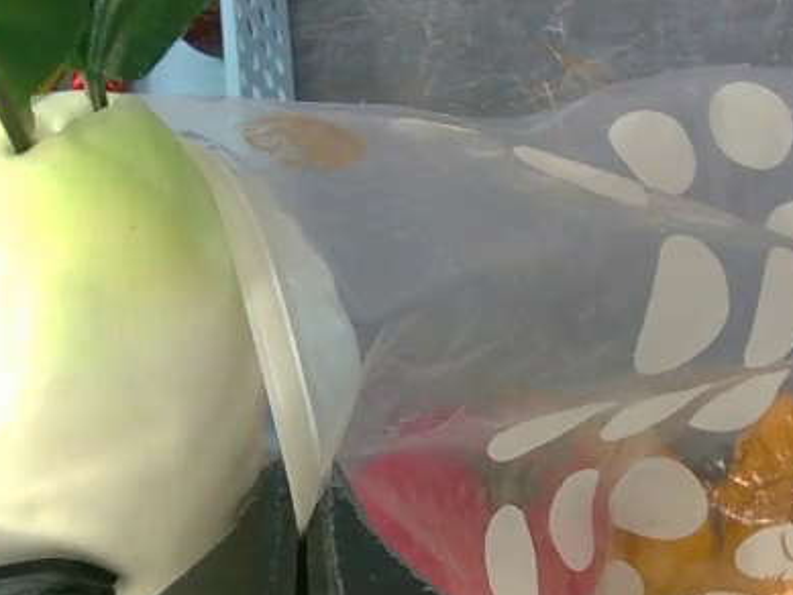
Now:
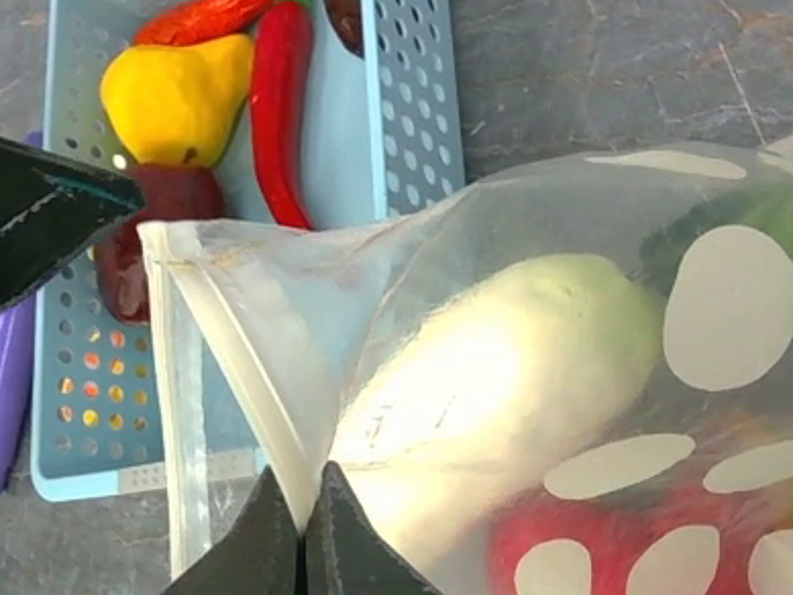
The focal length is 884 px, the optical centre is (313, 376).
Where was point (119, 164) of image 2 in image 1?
out of view
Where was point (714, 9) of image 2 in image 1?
[540, 48]
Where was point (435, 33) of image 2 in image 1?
[276, 34]
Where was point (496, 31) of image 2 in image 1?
[333, 40]
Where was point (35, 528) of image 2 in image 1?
out of view
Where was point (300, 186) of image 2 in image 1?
hidden
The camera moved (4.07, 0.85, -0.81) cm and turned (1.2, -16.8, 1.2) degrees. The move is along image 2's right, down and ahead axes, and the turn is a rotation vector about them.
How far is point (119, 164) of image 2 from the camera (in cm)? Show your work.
In image 1: out of view, so can't triangulate
Depth ≈ 48.9 cm
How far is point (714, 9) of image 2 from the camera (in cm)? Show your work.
In image 1: (540, 48)
Lens distortion: small
Without the rotation = (540, 48) rotated by (-1.2, 16.8, -1.2) degrees = (837, 20)
Shift in x = 837 - 714 = 123 px
Pixels from centre = 837 - 313 = 524 px
Depth = (focal length * move right - pixels from centre * move ahead) / shift = (884 * 4.07 - 524 * (-0.81)) / 123 = (3597.88 - (-424.44)) / 123 = 4022.32 / 123 = 32.7 cm
